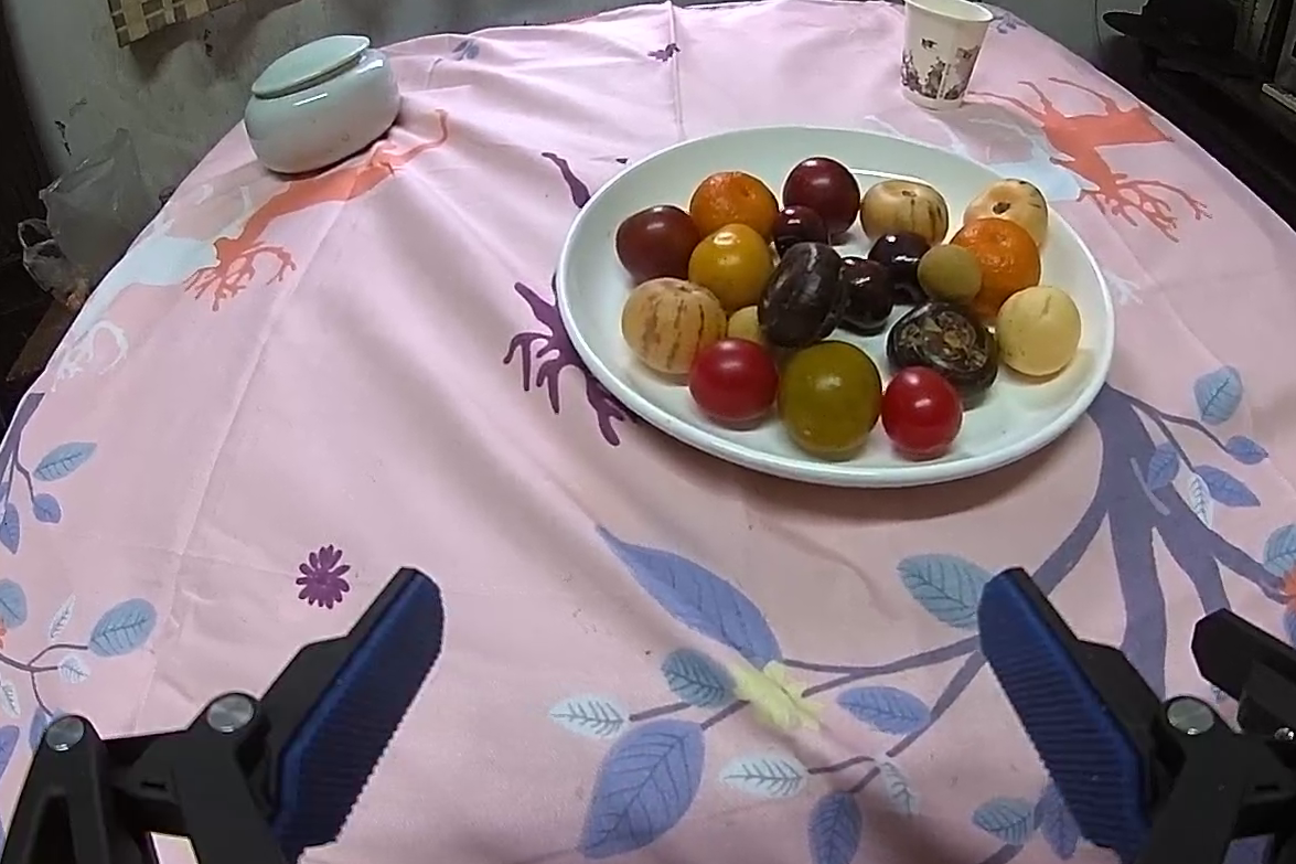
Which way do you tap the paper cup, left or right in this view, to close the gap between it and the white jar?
left
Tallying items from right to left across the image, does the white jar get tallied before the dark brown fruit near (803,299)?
no
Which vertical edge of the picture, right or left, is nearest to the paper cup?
right
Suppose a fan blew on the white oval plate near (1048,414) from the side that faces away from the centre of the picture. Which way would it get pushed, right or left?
left
